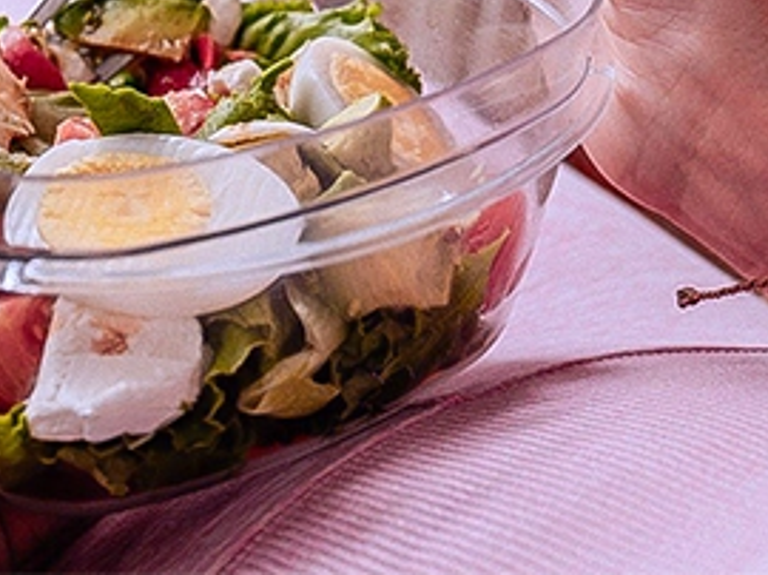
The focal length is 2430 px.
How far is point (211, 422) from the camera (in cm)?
42.4
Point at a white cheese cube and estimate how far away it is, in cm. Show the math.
Location: (112, 374)
Opposite edges: (27, 399), (206, 351)
Size in the image = √((206 − 27)² + (399 − 351)²) = 185 px
Physical size ≈ 3.2 cm
Depth = focal length × physical size / size in the image = 2430 × 3.2 / 185 = 42.0 cm
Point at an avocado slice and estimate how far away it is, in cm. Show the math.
Location: (135, 24)
Opposite edges: (55, 21), (206, 27)
Size in the image = √((206 − 55)² + (27 − 21)²) = 151 px
Physical size ≈ 3.2 cm
Depth = focal length × physical size / size in the image = 2430 × 3.2 / 151 = 51.5 cm
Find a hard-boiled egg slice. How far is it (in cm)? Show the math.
Location: (155, 214)
Opposite edges: (9, 200), (300, 237)
Size in the image = √((300 − 9)² + (237 − 200)²) = 293 px
Physical size ≈ 4.9 cm
Depth = focal length × physical size / size in the image = 2430 × 4.9 / 293 = 40.6 cm
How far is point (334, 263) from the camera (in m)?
0.415
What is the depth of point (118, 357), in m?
0.412
